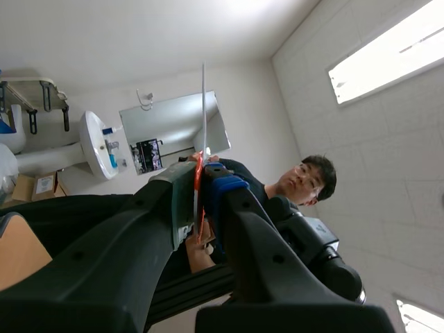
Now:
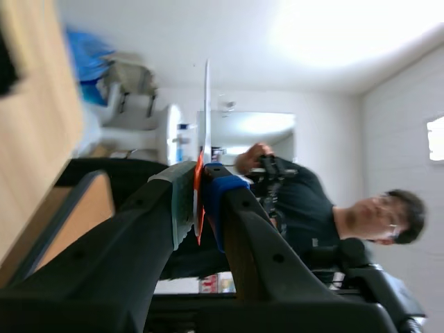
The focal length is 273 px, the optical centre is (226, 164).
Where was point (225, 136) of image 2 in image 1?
[154, 128]
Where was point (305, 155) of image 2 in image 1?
[232, 127]
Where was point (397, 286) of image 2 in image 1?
[315, 224]
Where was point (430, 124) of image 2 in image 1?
[331, 72]
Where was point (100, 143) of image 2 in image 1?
[21, 173]
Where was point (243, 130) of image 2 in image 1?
[168, 118]
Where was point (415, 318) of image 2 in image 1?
[331, 245]
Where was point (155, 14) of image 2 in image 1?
[33, 22]
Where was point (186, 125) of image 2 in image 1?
[110, 129]
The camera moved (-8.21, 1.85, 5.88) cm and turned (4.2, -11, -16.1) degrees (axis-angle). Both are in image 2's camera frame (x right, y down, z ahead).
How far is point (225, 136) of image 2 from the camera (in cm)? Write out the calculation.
In image 1: (154, 128)
Lens distortion: small
Without the rotation = (154, 128) rotated by (-4.2, 11, 16.1) degrees = (217, 138)
Shift in x = 217 - 225 = -8 px, too small to triangulate
Depth by eye ≈ 264.2 cm
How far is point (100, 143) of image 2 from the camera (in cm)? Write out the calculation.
In image 1: (21, 173)
Lens distortion: small
Without the rotation = (21, 173) rotated by (-4.2, 11, 16.1) degrees = (95, 147)
Shift in x = 95 - 100 = -5 px, too small to triangulate
Depth by eye ≈ 218.7 cm
